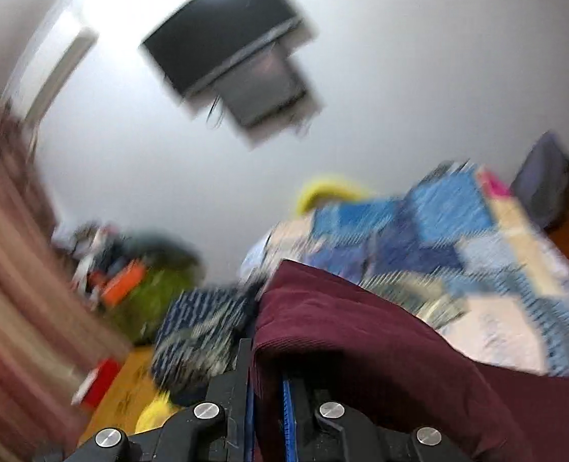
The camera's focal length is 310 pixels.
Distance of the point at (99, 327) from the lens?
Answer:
~168 cm
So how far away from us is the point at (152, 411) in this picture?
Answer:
~58 cm
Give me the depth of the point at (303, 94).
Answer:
~140 cm
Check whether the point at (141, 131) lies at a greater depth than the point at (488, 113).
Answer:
Yes
